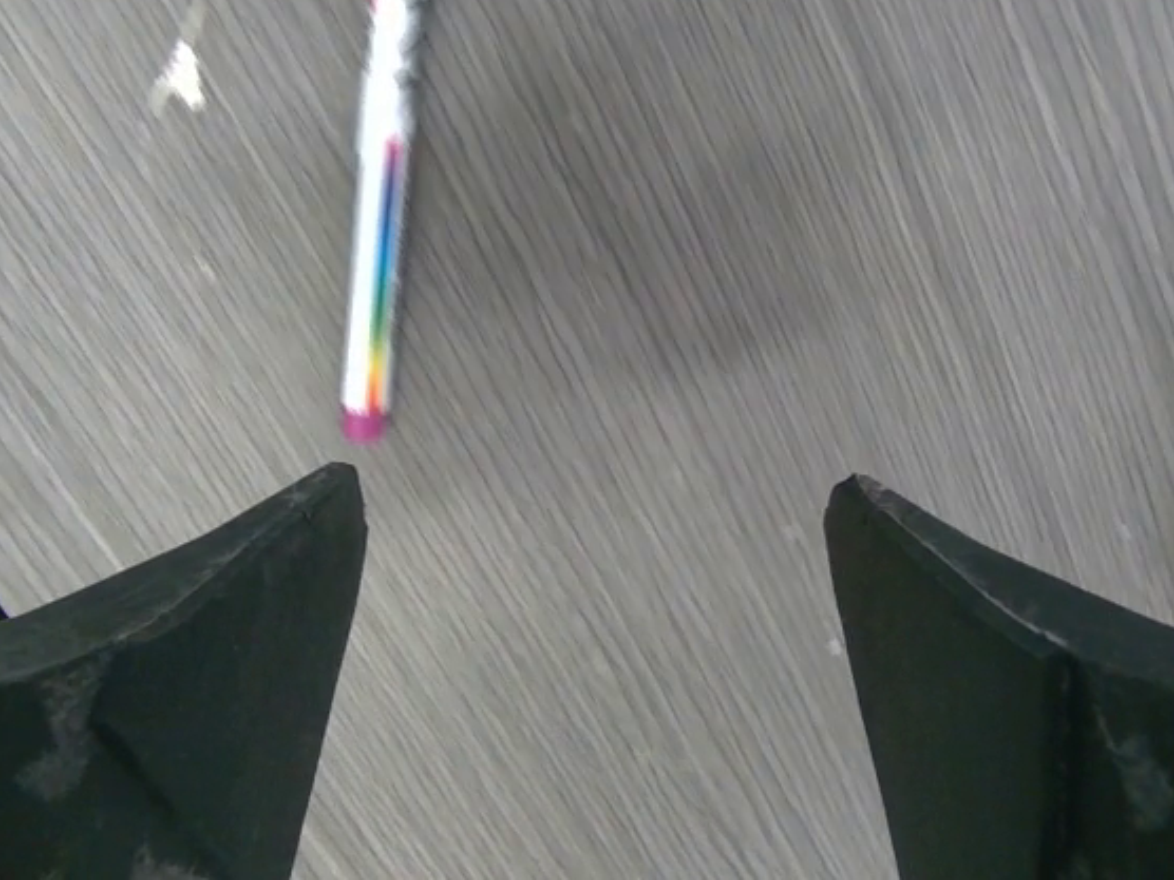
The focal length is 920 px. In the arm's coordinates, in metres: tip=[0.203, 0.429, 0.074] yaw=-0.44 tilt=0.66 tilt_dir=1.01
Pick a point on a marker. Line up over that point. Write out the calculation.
Marker: pixel (364, 347)
Going straight down, the gripper lands at: (573, 406)
Offset right in the image ~ -0.044 m
Offset up in the image ~ 0.016 m
Image right, in the arm's axes = (cos(yaw), sin(yaw)) = (cos(-0.44), sin(-0.44)) = (0.905, -0.426)
Image up, in the arm's axes = (-sin(yaw), cos(yaw)) = (0.426, 0.905)
Move = offset right * image right + offset up * image up = -0.044 * (0.905, -0.426) + 0.016 * (0.426, 0.905) = (-0.033, 0.033) m
Goal = tip + move = (0.203, 0.429) + (-0.033, 0.033) = (0.170, 0.462) m
Length of the move = sqrt((-0.033)**2 + 0.033**2) = 0.047 m
Lined up to begin with (within 0.02 m)? 0.047 >= 0.02, so no
